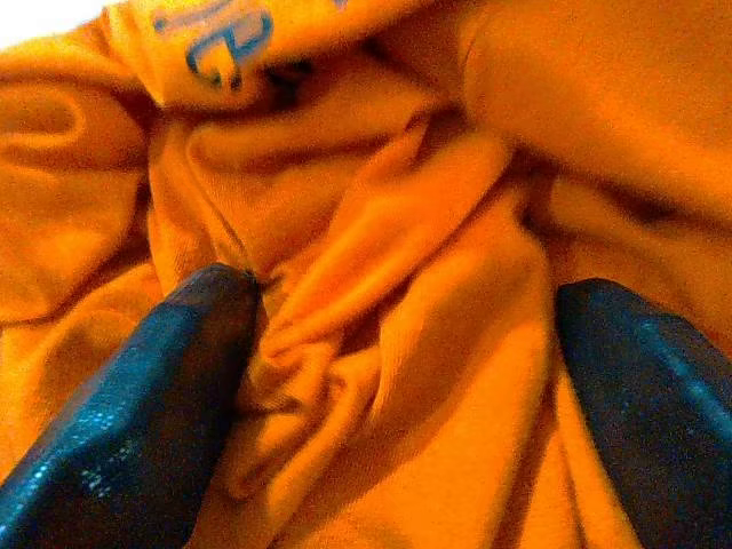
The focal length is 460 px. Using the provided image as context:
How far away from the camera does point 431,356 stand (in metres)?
0.080

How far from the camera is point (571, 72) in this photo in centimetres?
7.5

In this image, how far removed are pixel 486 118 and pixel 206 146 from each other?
0.057m

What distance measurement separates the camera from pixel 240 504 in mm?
78

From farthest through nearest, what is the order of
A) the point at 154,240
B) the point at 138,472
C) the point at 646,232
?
the point at 154,240 > the point at 646,232 > the point at 138,472

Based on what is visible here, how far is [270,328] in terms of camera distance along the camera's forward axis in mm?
80

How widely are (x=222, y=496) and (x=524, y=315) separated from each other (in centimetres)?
6.2

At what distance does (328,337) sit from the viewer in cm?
7.9

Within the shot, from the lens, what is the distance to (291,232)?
9.6 centimetres

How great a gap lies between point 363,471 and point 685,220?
0.217ft

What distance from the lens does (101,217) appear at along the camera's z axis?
0.333 feet

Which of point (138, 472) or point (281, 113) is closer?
point (138, 472)

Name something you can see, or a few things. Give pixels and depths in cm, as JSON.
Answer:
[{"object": "hanging orange fabric", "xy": [378, 285], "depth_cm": 8.3}]

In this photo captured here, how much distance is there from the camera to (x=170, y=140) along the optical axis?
0.334ft

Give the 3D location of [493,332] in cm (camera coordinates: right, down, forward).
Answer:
(2.4, 1.2, 8.6)

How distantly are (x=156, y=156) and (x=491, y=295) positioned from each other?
0.074 m

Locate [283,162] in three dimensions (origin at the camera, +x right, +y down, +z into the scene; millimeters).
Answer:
(-17, -23, 99)

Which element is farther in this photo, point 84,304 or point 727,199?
point 84,304
